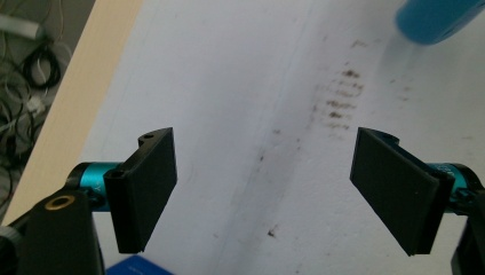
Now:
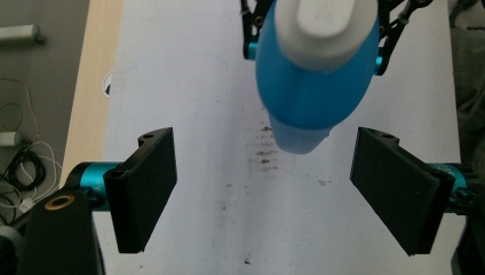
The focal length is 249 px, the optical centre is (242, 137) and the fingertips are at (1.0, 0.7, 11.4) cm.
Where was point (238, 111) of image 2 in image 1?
[318, 40]
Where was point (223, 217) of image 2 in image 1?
[257, 169]
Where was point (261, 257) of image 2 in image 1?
[291, 233]
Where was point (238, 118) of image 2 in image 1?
[315, 49]
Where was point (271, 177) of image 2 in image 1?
[337, 137]
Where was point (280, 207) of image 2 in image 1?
[337, 181]
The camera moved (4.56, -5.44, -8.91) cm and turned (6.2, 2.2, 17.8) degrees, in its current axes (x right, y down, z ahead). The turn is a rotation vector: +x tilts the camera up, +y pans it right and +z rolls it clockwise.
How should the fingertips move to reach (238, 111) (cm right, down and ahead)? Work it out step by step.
In image 1: (318, 40)
Lens distortion: small
Without the rotation = (318, 40) rotated by (-6.2, -2.2, -17.8) degrees = (278, 54)
Shift in y = 54 − 111 = -57 px
Pixels from centre = 54 − 137 = -83 px
Depth = (focal length × move down − pixels from centre × move ahead) ÷ shift = (249 × (-5.44) − (-83) × (-8.91)) ÷ (-57) = (-1354.56 − 739.53) ÷ (-57) = -2094.09 ÷ (-57) = 36.7 cm
Right of the camera = (x − centre x) × depth ÷ focal length = (238 − 242) × 36.7 ÷ 249 = -0.6 cm
Down from the camera = (y − centre y) × depth ÷ focal length = (111 − 137) × 36.7 ÷ 249 = -3.8 cm
Offset = (right, down, depth) − fingertips = (-0.6, -3.8, 36.7) − (1.0, 0.7, 11.4) = (-1.6, -4.5, 25.3) cm
If I closed now, would that point be between the fingertips? no
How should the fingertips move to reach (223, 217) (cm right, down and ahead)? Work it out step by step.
In image 1: (257, 169)
Lens distortion: small
Without the rotation = (257, 169) rotated by (-6.2, -2.2, -17.8) degrees = (261, 192)
Shift in x = 261 − 223 = 38 px
Pixels from centre = 261 − 242 = 19 px
Depth = (focal length × move right − pixels from centre × move ahead) ÷ shift = (249 × 4.56 − 19 × (-8.91)) ÷ 38 = (1135.44 − (-169.29)) ÷ 38 = 1304.73 ÷ 38 = 34.3 cm
Right of the camera = (x − centre x) × depth ÷ focal length = (223 − 242) × 34.3 ÷ 249 = -2.6 cm
Down from the camera = (y − centre y) × depth ÷ focal length = (217 − 137) × 34.3 ÷ 249 = 11.0 cm
Offset = (right, down, depth) − fingertips = (-2.6, 11.0, 34.3) − (1.0, 0.7, 11.4) = (-3.6, 10.3, 22.9) cm
If I closed now, would that point be between the fingertips? no
